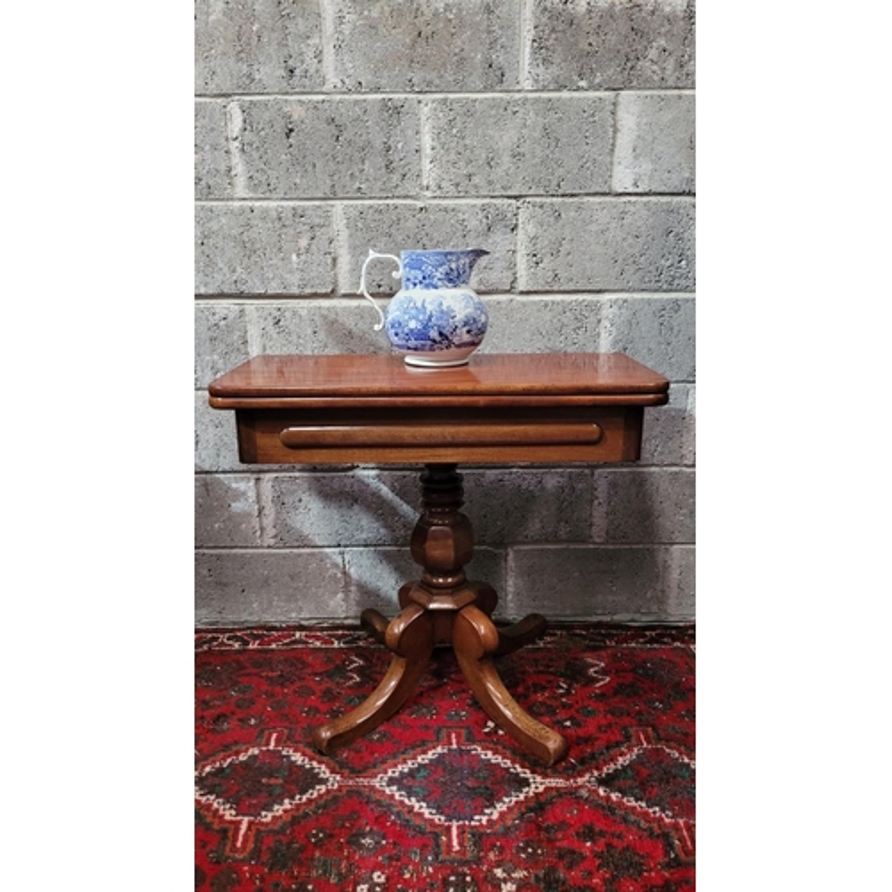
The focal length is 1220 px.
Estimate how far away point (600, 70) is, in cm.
274.8
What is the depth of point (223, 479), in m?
2.97
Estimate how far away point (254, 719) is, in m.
2.62
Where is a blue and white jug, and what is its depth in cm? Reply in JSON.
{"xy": [432, 307], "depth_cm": 242.0}
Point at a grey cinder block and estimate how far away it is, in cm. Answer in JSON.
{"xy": [327, 147], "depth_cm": 278.3}
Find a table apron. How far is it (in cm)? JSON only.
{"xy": [439, 434], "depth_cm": 231.7}
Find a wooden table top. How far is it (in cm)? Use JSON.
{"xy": [441, 382], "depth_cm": 233.4}
